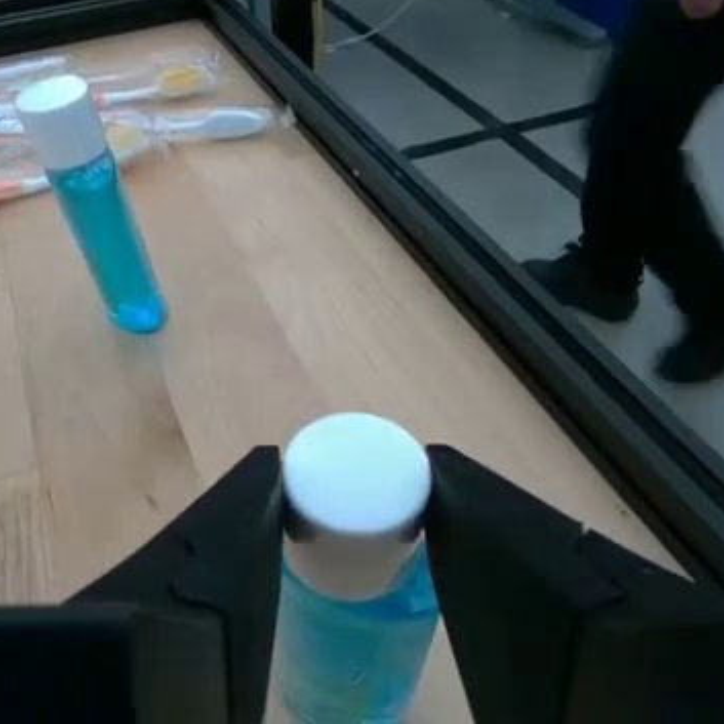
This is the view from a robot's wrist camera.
### From the camera's view, would pushing the slim blue tube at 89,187 on its left side make it slide toward the white cap at 353,458?
yes

### Using screen coordinates where y increases downward, is the dy needed to move a cursor from the white cap at 353,458 to the slim blue tube negative or positive?
negative

### A bar sliding in from the left side of the image would reach which one last, the slim blue tube or the white cap at 353,458?
the white cap

